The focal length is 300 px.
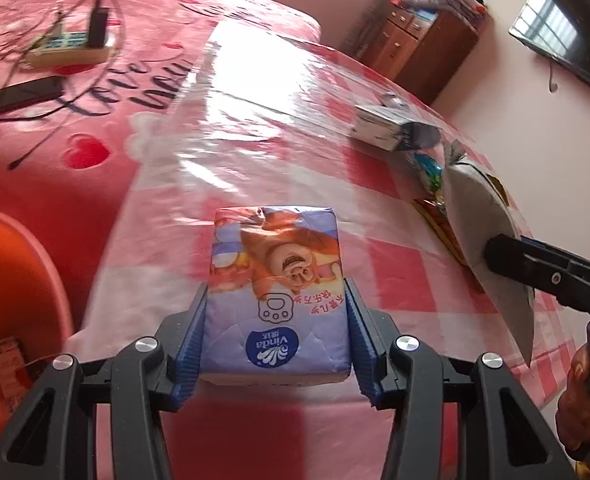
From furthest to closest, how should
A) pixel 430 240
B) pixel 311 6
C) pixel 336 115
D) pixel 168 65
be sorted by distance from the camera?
pixel 311 6 > pixel 168 65 > pixel 336 115 > pixel 430 240

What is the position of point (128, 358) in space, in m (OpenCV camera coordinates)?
(-0.045, 0.034, 0.068)

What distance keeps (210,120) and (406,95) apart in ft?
1.58

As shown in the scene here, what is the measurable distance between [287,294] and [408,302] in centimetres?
11.8

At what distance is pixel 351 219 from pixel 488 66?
1.59 metres

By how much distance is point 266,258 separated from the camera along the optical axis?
0.365ft

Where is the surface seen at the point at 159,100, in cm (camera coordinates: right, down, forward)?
(-18.5, -18.8, 34.3)

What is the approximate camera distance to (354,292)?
0.358 ft

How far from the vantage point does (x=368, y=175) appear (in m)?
0.26

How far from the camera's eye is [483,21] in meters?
1.12

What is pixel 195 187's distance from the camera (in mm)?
166

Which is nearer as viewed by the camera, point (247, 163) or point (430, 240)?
point (247, 163)

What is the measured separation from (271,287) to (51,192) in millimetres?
243

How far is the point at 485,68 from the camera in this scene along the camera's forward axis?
1.14 metres

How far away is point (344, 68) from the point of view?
1.502ft

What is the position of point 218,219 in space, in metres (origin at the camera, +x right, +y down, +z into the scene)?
(-0.032, -0.008, 0.123)

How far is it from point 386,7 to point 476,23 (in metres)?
0.99

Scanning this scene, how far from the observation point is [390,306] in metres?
0.18

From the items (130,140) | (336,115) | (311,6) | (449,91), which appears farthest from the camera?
(311,6)

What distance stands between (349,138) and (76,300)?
289mm

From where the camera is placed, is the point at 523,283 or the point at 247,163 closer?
the point at 523,283

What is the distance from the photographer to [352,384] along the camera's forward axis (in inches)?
5.41

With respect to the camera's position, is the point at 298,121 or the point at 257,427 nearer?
the point at 257,427
